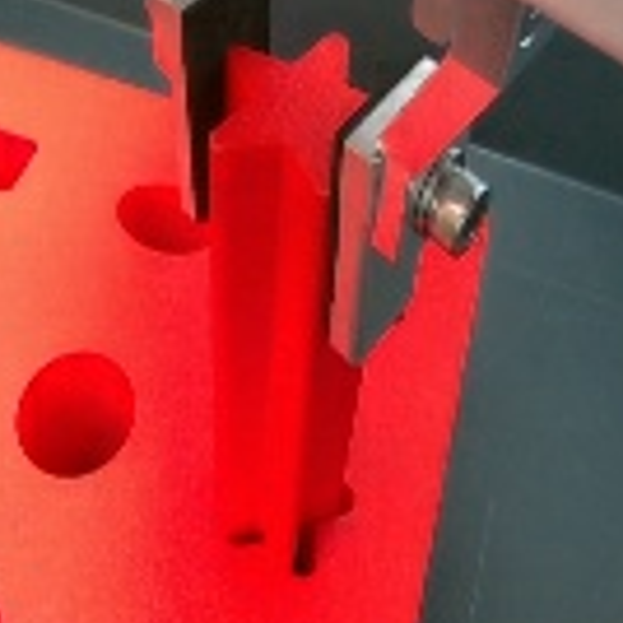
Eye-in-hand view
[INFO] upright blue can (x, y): No upright blue can in view.
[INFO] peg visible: True.
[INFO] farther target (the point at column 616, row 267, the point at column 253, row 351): point at column 616, row 267
